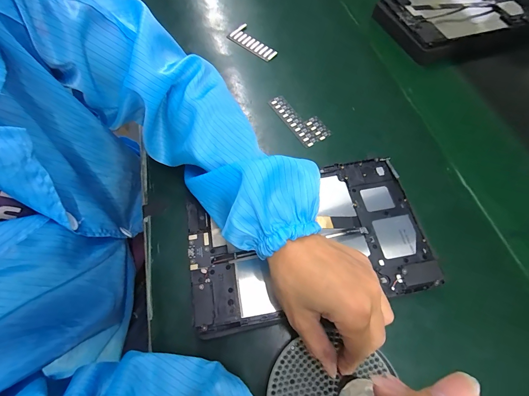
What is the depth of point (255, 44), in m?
0.450
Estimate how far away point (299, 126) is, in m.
0.373
